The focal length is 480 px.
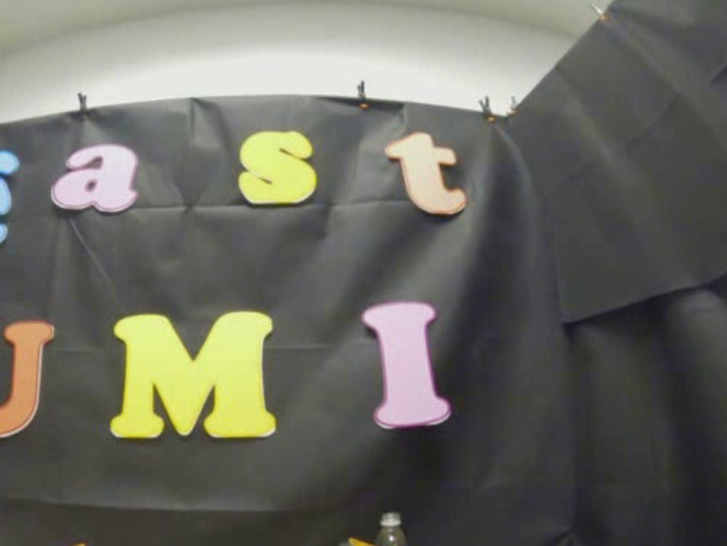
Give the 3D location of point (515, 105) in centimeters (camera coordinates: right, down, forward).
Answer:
(54.4, -63.8, 139.3)

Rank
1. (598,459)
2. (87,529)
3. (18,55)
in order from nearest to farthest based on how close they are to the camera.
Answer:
1. (87,529)
2. (598,459)
3. (18,55)

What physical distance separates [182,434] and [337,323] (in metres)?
0.446

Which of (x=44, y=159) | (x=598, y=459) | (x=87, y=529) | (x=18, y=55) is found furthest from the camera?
(x=18, y=55)

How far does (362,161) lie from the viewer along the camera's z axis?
1257 mm

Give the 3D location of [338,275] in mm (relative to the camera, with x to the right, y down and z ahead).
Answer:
(-57, 6, 1096)

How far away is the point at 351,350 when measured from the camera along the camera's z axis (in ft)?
3.385

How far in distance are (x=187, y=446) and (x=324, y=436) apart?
0.296 metres

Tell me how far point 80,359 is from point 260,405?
0.422 m

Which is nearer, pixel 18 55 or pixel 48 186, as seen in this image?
pixel 48 186

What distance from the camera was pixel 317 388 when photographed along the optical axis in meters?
0.980

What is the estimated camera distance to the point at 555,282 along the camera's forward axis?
3.911 ft

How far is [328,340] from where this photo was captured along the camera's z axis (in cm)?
103.3

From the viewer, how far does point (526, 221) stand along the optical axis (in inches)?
49.51

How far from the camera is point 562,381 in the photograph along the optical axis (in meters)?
1.077

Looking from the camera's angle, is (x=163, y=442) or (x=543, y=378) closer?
(x=163, y=442)

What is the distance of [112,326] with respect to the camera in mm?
918

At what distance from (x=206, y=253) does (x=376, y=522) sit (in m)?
0.800

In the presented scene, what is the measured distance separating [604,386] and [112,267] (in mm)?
1203

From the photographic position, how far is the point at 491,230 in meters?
1.224

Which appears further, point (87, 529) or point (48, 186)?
point (48, 186)

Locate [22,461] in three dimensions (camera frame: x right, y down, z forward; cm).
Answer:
(-71.0, 43.9, 71.2)

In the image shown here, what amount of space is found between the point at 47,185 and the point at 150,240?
1.186ft
